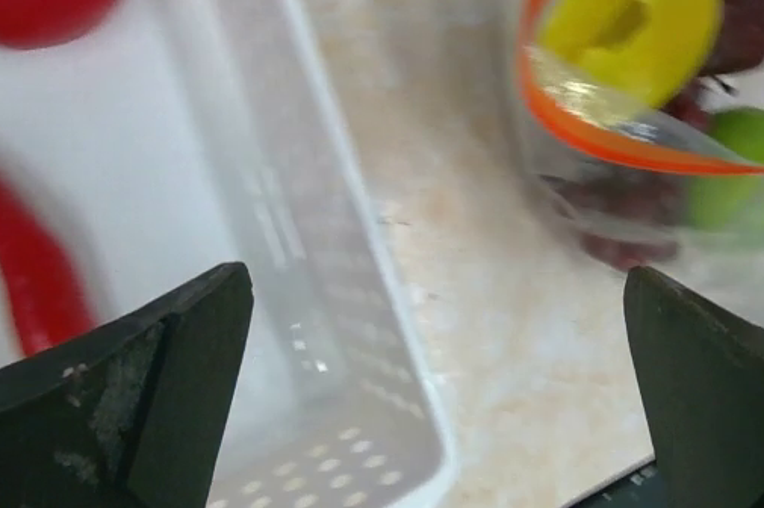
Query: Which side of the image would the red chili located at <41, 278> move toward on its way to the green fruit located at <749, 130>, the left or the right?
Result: right
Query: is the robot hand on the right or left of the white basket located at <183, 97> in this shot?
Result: right
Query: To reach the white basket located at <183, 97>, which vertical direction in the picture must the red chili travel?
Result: up
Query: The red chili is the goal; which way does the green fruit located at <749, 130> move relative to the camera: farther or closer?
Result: closer
